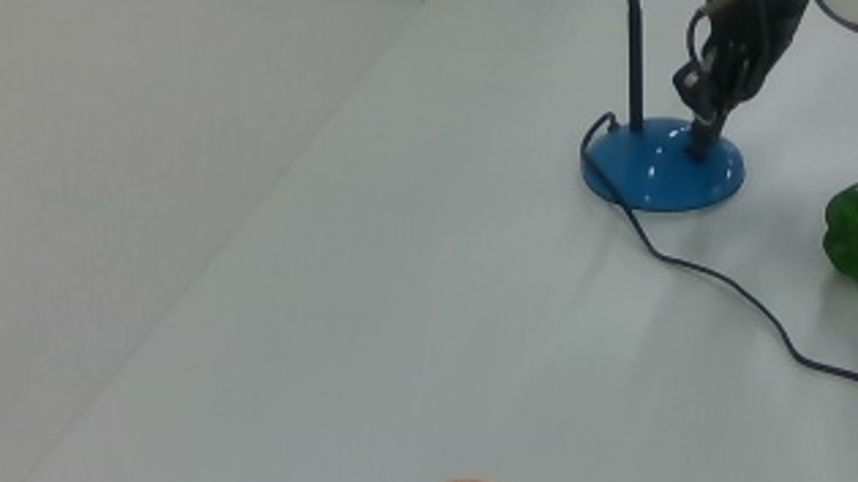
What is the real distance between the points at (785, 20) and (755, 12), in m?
0.026
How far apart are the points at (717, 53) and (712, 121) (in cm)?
8.8
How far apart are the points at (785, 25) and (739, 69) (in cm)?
5.7
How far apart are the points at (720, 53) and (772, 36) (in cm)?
4.2
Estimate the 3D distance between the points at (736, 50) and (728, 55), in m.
0.010
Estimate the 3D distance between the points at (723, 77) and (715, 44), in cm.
3.5
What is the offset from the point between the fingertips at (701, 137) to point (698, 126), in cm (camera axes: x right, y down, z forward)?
-0.5, -0.6, -2.3
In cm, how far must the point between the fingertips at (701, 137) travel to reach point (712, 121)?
2.9
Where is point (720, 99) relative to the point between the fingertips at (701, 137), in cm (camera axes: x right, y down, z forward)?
0.8, -2.3, -5.7
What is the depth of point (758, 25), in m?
1.248
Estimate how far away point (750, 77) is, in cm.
132.5
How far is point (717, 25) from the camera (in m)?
1.266
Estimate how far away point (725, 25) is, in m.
1.259
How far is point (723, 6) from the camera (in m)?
1.254
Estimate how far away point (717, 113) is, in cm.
134.0
